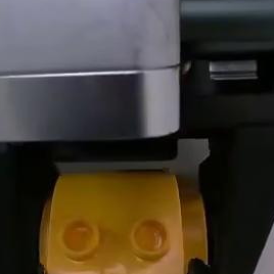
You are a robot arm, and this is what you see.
the spot at pixel 259,8 distance to camera ... 77 millimetres
deeper object, the spot at pixel 6,50 vs the yellow block seen at 113,268 ... the yellow block seen at 113,268
the spot at pixel 15,199 z distance from camera ... 111 millimetres
the spot at pixel 158,245 to the yellow block seen at 113,268 dist ... 11 millimetres
sensor-to-spot at pixel 158,245 distance ... 91 millimetres
